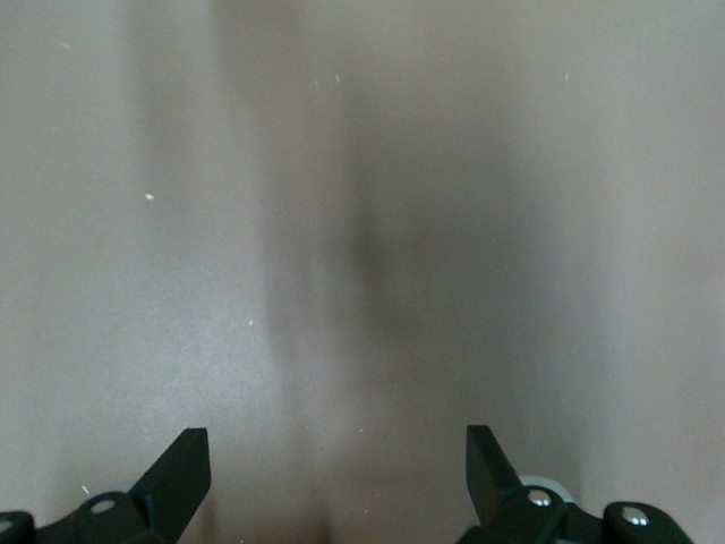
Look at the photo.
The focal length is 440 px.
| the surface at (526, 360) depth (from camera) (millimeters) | 317 |
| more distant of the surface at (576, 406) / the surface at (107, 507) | surface at (576, 406) |
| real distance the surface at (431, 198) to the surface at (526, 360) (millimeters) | 136 |
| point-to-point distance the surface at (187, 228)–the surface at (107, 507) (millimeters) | 207 |
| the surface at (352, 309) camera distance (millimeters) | 300 |
